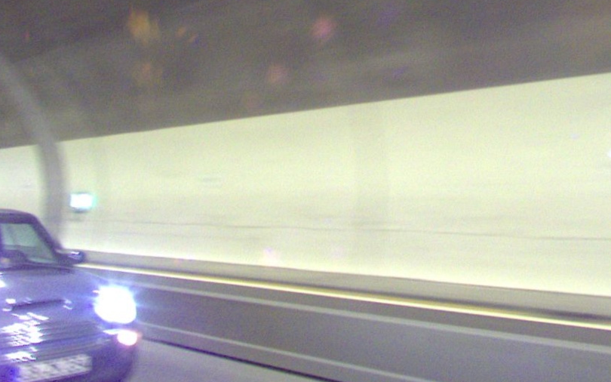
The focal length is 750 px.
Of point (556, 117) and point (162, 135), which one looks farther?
point (162, 135)

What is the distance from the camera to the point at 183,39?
15701 mm

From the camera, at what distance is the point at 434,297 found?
10.0 meters

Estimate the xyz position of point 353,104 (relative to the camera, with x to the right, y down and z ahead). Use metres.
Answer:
(0.87, -1.47, 13.27)

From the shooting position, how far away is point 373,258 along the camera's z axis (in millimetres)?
12992

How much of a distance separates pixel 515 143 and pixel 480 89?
3.18 ft

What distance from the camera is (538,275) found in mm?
10421

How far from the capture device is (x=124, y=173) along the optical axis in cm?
1997

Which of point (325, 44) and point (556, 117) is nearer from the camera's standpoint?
point (556, 117)

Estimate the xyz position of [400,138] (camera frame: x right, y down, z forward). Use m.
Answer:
(1.63, -0.86, 12.63)

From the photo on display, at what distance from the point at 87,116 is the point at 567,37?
1411 centimetres

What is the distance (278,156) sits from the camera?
1520 centimetres

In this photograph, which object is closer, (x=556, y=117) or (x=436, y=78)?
(x=556, y=117)

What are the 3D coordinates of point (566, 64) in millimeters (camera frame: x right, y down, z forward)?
(3589, -1694, 9980)

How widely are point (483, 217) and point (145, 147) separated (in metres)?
10.1

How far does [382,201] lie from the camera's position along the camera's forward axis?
1304cm

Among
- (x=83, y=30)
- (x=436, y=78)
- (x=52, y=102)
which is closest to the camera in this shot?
(x=436, y=78)

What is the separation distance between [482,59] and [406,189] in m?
2.72

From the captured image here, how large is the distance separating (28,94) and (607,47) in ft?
56.2

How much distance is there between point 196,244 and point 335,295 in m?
7.02

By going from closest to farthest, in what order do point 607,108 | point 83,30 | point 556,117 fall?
point 607,108
point 556,117
point 83,30

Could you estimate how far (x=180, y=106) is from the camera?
17.2 meters

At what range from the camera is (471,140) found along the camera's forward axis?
11501 mm
